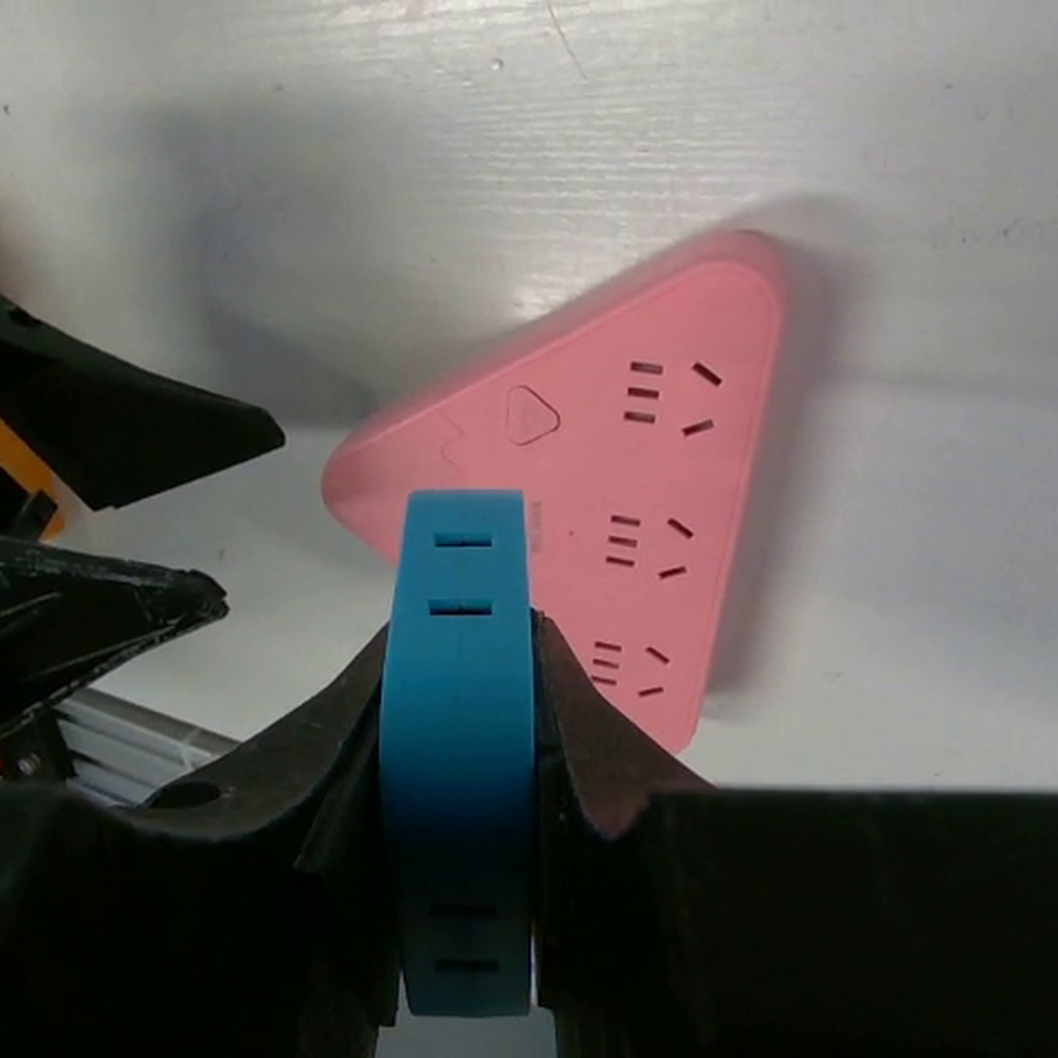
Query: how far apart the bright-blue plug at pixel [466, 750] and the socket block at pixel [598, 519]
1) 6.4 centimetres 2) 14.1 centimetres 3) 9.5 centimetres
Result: 2
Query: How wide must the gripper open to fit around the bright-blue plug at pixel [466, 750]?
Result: 1.6 centimetres
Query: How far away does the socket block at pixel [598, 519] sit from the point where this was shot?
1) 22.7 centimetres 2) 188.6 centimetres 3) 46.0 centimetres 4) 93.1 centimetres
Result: 1
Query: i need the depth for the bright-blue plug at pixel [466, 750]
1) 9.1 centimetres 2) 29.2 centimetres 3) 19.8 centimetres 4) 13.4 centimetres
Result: 1
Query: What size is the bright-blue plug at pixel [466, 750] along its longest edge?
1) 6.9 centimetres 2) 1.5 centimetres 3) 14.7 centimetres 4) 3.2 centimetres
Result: 1
